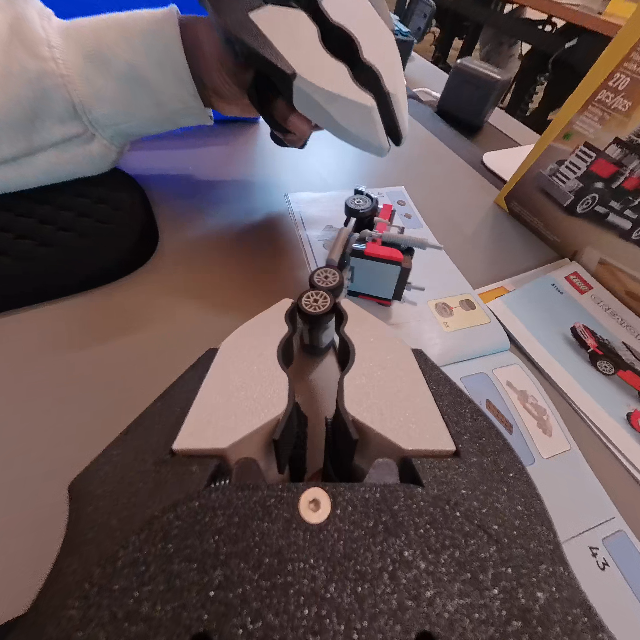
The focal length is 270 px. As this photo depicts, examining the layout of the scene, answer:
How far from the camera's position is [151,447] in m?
0.063

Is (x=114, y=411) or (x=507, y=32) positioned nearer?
(x=114, y=411)

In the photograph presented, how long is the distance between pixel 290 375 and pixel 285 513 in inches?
4.58

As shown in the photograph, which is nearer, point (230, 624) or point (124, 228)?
point (230, 624)

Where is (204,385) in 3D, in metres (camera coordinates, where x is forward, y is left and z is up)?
(0.079, 0.034, -0.019)

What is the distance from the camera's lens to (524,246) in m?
0.265

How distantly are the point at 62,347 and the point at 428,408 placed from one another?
0.198 metres

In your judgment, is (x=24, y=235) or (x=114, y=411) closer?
(x=114, y=411)

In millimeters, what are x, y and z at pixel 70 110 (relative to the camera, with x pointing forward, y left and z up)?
(177, 165, 138)

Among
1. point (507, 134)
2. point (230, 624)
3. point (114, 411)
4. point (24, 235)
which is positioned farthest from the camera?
point (507, 134)

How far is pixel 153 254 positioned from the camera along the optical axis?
20.1 cm

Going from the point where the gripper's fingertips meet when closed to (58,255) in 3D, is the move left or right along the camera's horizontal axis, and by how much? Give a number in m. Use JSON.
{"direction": "left", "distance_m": 0.161}

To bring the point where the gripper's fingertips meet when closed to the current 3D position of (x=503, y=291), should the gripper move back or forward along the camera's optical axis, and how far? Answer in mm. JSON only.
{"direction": "forward", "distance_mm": 83}

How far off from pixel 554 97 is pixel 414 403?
1921 mm

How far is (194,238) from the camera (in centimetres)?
21.4

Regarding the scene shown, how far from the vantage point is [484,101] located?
370 millimetres

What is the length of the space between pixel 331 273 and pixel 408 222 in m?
0.149

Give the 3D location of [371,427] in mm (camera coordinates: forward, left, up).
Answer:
(68, -13, -27)

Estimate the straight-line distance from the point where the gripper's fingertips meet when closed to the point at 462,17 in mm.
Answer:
2655

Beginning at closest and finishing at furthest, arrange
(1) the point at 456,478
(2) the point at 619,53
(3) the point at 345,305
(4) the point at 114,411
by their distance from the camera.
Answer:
(1) the point at 456,478, (3) the point at 345,305, (4) the point at 114,411, (2) the point at 619,53

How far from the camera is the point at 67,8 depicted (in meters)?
0.210

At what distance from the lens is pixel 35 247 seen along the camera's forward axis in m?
0.166

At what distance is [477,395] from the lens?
6.78 inches

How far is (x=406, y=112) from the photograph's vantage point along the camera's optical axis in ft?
0.462

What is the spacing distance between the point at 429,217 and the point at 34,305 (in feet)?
1.048

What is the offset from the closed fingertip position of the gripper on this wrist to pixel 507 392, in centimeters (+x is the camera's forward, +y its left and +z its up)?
(3.1, -12.4, -5.5)

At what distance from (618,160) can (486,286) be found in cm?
13.3
